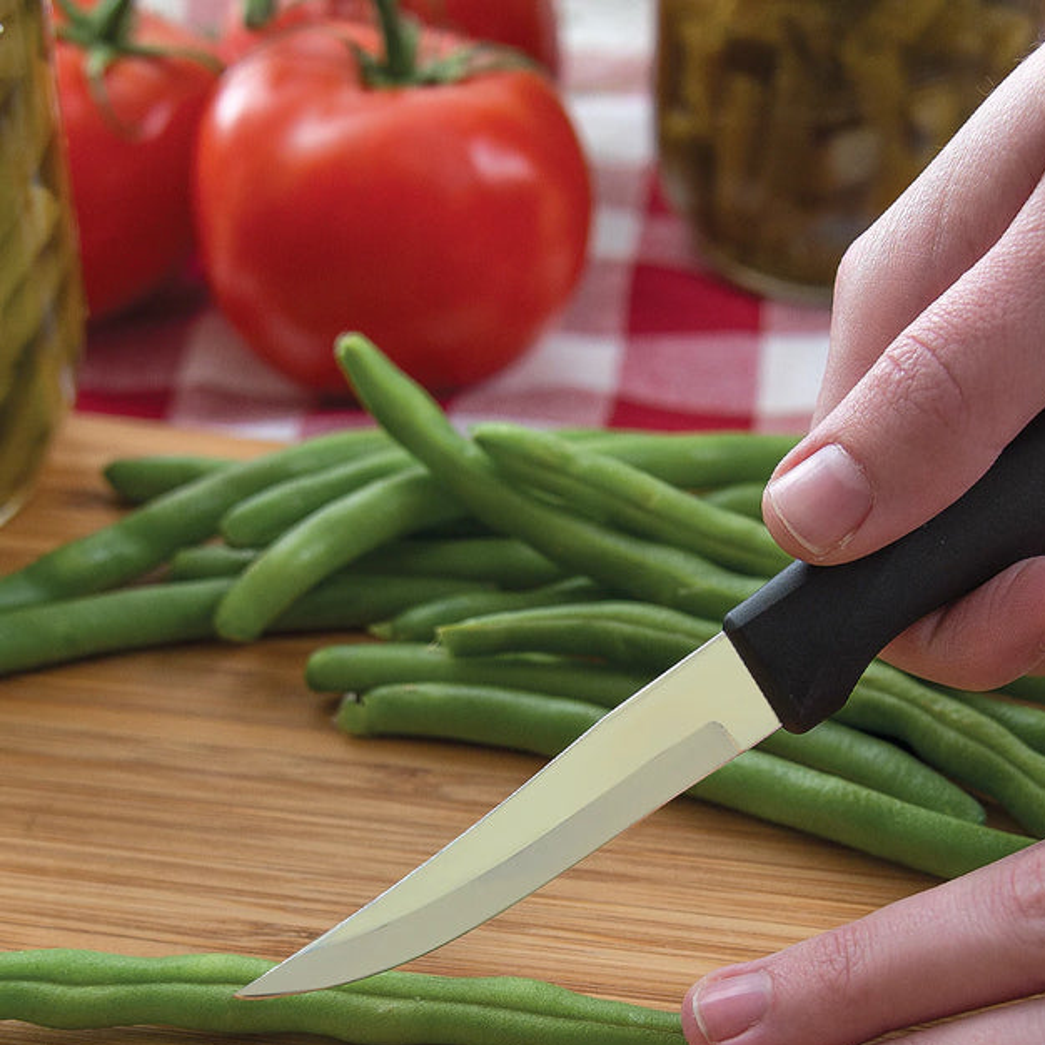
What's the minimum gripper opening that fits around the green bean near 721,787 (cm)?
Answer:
0.9 cm
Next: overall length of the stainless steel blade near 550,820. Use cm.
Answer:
8.0 cm
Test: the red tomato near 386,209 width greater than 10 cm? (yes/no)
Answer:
no
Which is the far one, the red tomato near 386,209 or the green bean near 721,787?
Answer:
the red tomato
